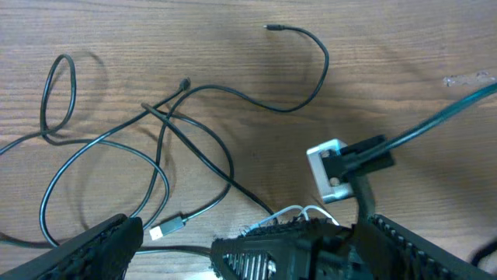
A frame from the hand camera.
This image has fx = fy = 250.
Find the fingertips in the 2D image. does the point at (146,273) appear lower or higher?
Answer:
lower
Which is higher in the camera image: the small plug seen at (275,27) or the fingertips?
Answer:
the small plug seen at (275,27)
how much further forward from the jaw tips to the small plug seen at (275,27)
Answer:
333 millimetres
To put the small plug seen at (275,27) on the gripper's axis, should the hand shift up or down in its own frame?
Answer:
up
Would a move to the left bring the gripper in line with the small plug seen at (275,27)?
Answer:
nope
